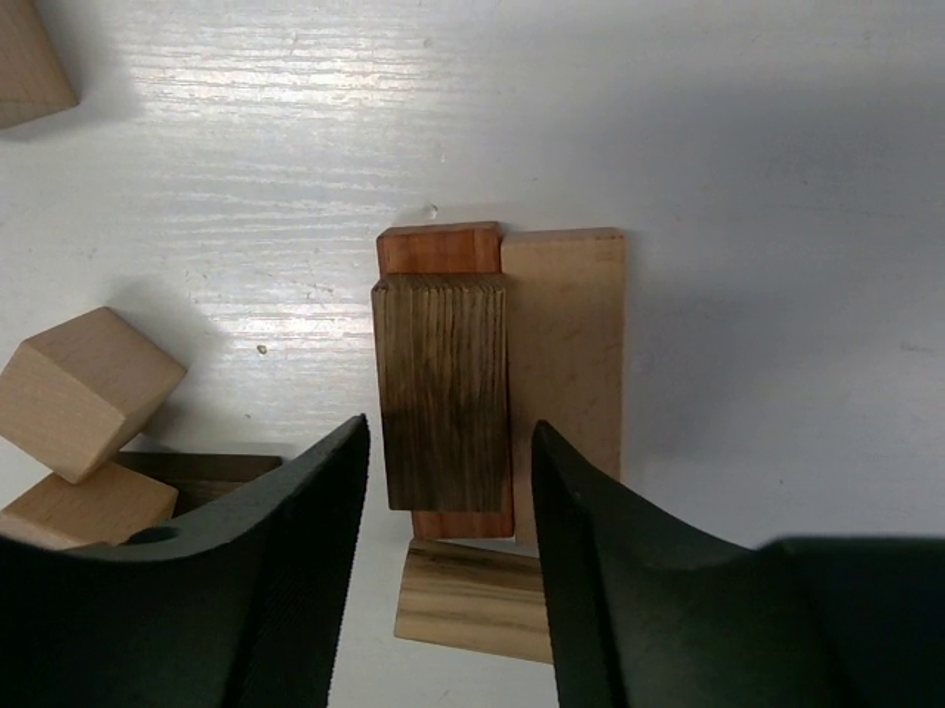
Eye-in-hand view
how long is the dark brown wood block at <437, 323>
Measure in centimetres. 5.8 centimetres
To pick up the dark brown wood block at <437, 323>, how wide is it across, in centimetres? 2.9 centimetres
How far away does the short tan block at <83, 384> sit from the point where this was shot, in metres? 0.141 metres
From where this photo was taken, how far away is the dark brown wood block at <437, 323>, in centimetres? 12.6 centimetres
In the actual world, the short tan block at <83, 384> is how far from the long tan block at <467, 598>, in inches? 4.7 inches
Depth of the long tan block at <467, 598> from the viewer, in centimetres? 17.5 centimetres
